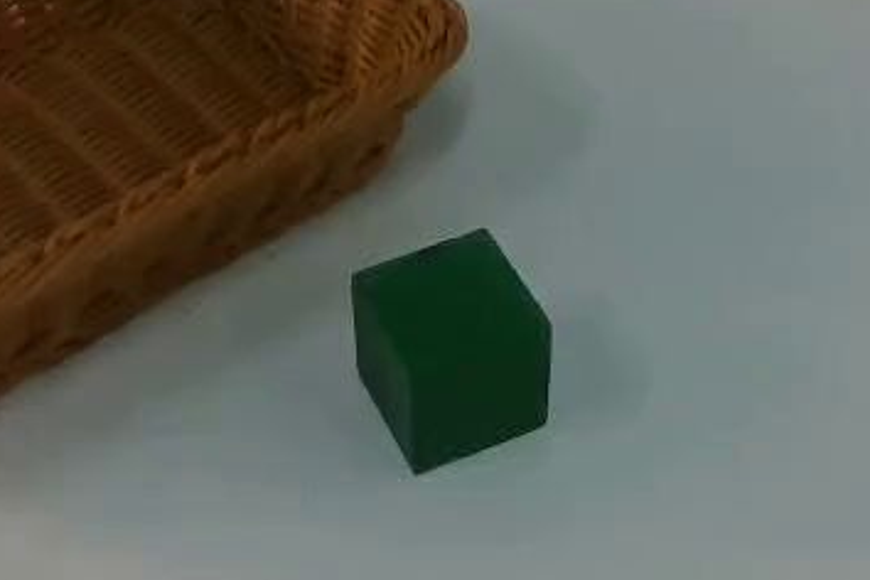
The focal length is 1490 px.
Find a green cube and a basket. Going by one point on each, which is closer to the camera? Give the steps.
Green cube: pixel (448, 325), depth: about 45.5 cm
Basket: pixel (1, 124), depth: about 57.6 cm
Comparison: 45.5 < 57.6
Answer: green cube
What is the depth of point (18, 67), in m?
0.596
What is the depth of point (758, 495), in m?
0.474
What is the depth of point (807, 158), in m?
0.576
